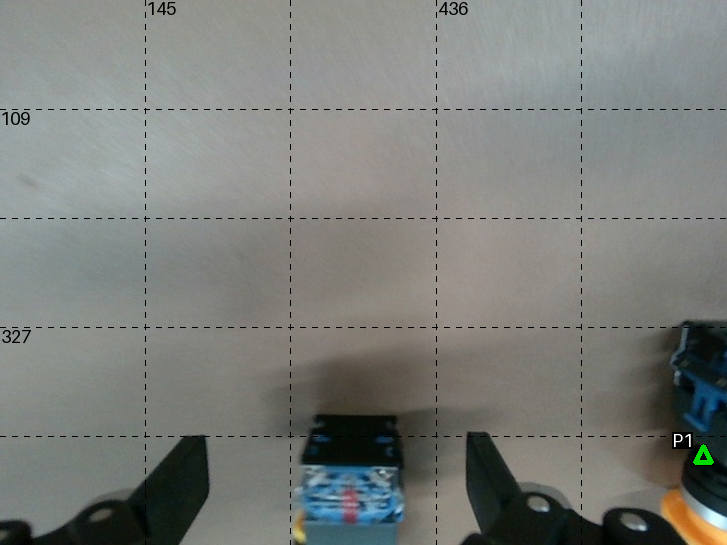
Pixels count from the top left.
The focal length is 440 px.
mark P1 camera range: 15.2 centimeters
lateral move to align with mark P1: Right by 12.7 centimeters
